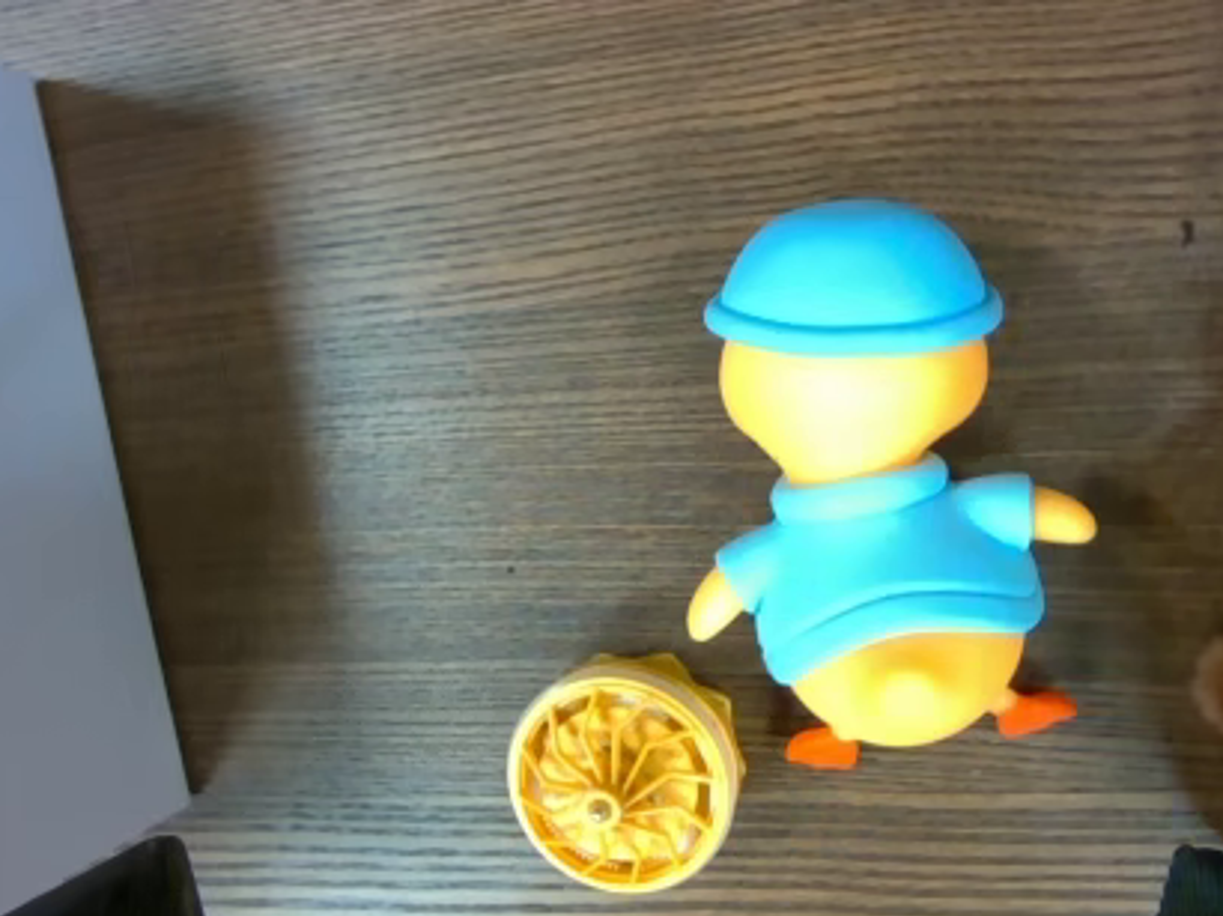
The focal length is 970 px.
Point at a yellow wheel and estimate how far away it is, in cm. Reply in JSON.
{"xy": [621, 783], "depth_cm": 20.8}
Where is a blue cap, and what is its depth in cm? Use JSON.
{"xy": [857, 275], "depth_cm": 16.4}
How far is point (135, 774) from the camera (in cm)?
24.1
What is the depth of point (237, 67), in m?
0.23
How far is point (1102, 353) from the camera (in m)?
0.20
